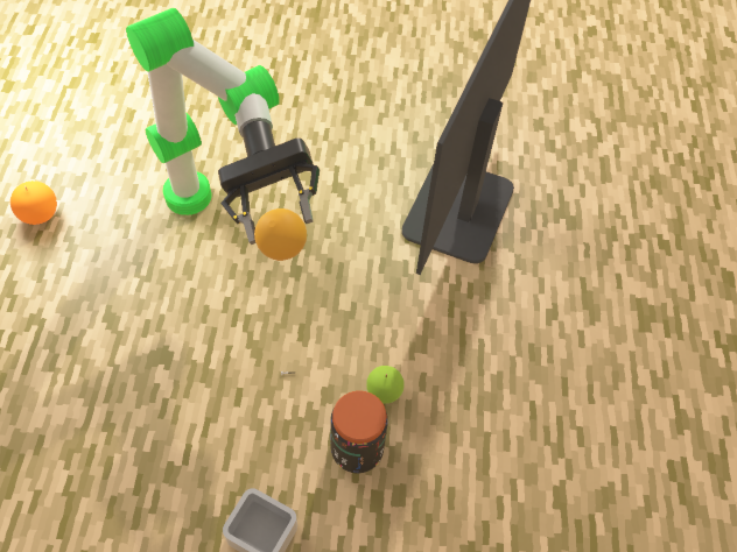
**Question:** What depth does the camera see the monitor at 470,157 at? A rough figure will do. Tell me briefly.
**Answer:** The camera is 1.4m from the monitor at 470,157.

**Question:** What's the extra depth of the point at 538,308 beyond the tray at 260,525? A rough figure will do. Tell me briefly.
**Answer:** Estimated 0.2m.

**Question:** What is the distance between the camera and the jar at 358,431? A rough figure will do. Tell me briefly.
**Answer:** 1.1m from the camera.

